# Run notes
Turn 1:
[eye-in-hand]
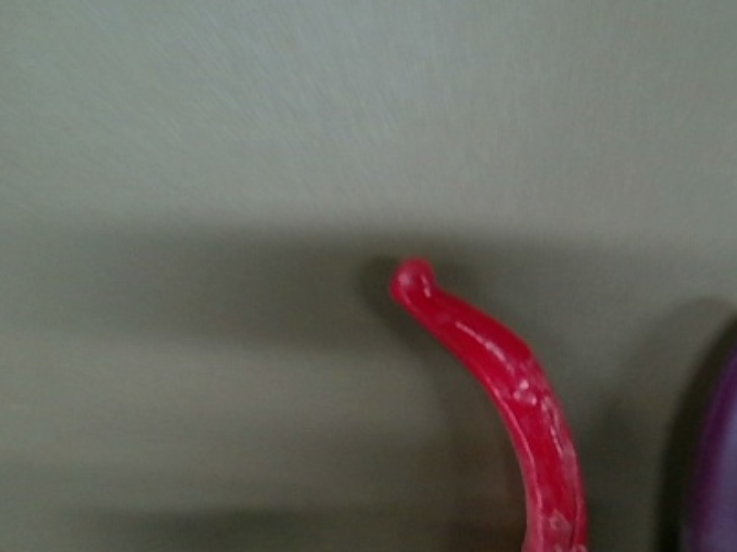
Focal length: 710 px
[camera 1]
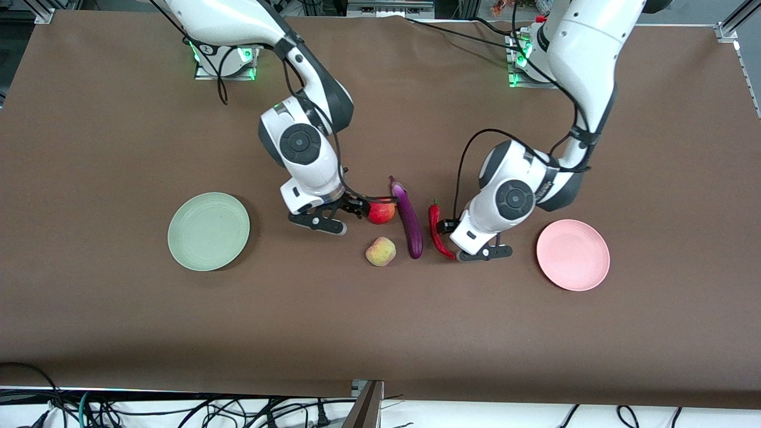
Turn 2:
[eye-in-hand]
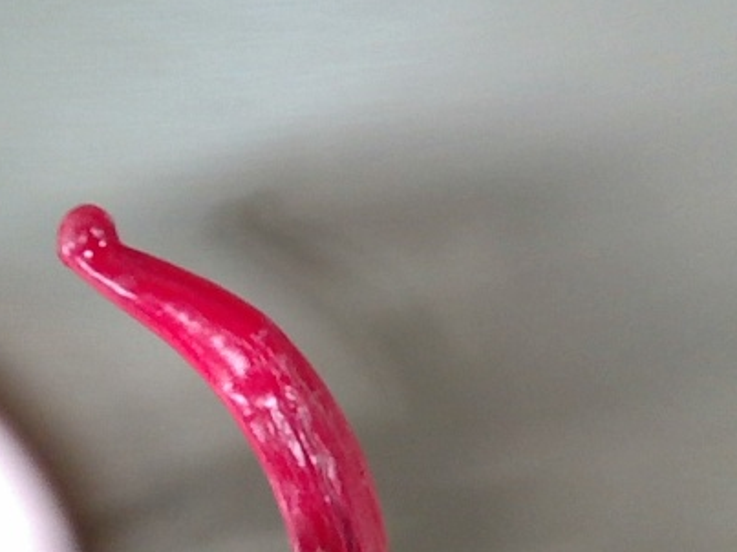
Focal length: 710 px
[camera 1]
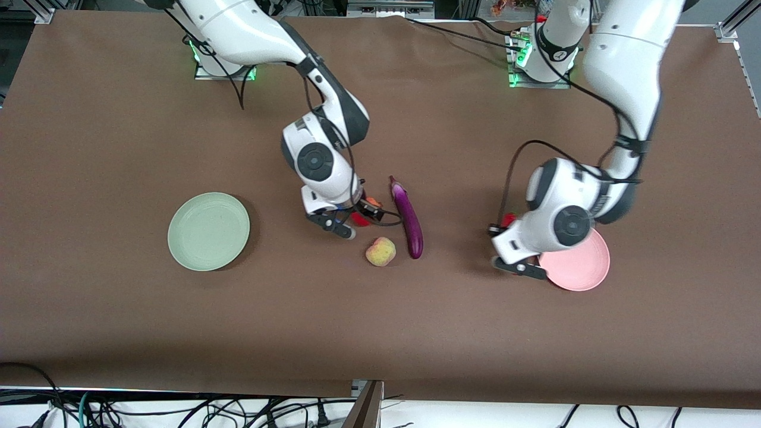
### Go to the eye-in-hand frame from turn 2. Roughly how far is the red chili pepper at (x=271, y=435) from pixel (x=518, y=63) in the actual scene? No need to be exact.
Roughly 12 centimetres

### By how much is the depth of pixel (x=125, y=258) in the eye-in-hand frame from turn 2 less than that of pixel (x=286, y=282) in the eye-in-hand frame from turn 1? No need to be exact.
5 centimetres

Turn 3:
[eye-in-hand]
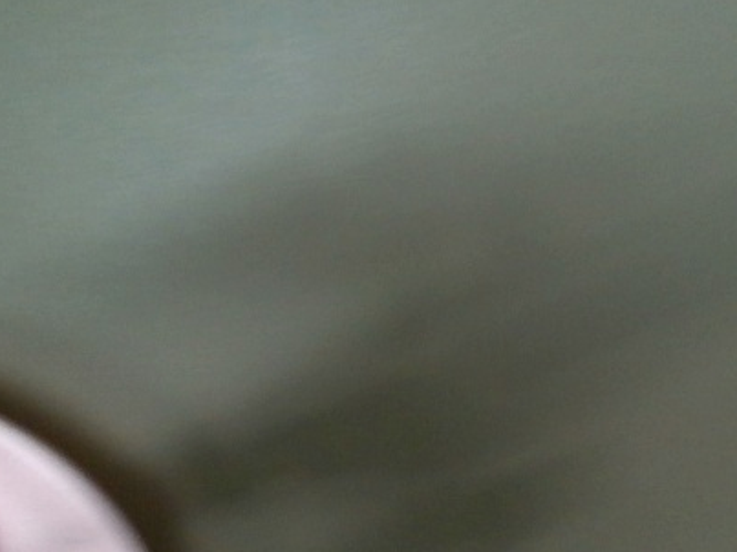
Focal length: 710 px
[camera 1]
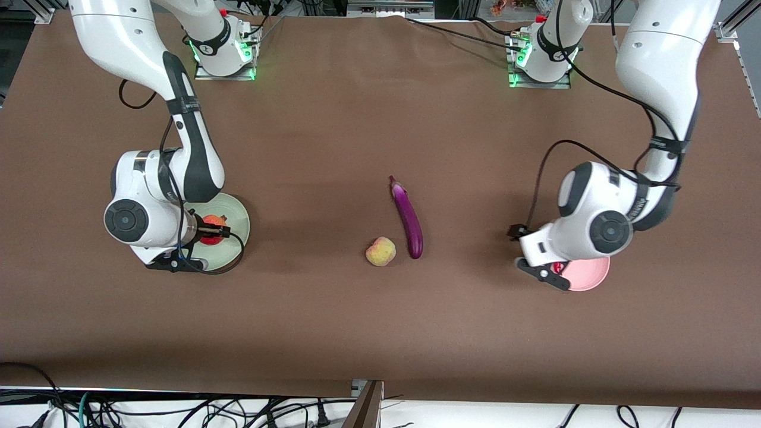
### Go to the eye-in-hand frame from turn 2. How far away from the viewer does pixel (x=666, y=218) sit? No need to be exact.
Roughly 20 centimetres

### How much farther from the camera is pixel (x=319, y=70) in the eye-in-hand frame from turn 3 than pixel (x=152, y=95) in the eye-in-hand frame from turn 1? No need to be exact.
4 centimetres

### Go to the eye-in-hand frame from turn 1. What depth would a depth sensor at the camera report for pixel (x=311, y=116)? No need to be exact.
Roughly 19 centimetres

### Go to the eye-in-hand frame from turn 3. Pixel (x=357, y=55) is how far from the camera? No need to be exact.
Roughly 22 centimetres

